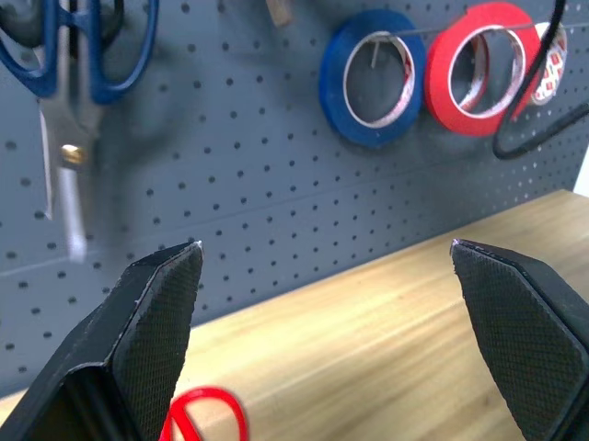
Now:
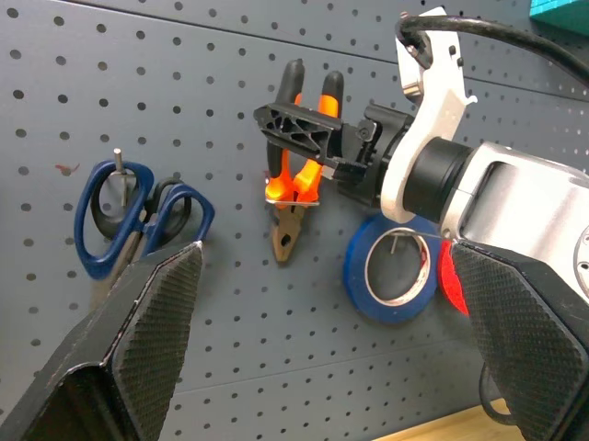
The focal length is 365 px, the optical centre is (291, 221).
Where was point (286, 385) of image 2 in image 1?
[271, 219]
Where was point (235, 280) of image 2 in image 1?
[198, 105]
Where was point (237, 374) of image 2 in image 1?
[218, 211]
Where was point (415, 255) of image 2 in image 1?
[398, 69]
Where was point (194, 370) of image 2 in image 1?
[171, 210]
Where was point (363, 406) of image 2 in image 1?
[350, 235]
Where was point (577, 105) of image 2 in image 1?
out of view
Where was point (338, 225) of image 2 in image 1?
[309, 33]
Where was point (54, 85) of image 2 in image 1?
out of view
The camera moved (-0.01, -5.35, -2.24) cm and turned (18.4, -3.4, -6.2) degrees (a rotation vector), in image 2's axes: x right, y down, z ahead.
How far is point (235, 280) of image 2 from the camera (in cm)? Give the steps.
Match in image 1: (198, 105)
Lens distortion: small
Corrected for the turn = (198, 105) rotated by (-18.4, 3.4, 6.2) degrees = (231, 219)
Parallax in y = 219 - 280 = -61 px
Pixels from centre = 219 - 221 = -2 px
Depth = (focal length × move down - pixels from centre × move ahead) / parallax = (365 × (-5.35) - (-2) × (-2.24)) / (-61) = (-1952.75 - 4.48) / (-61) = -1957.23 / (-61) = 32.1 cm
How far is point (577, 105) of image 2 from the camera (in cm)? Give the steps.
Match in image 1: out of view, so can't triangulate
Estimated depth ≈ 46.1 cm
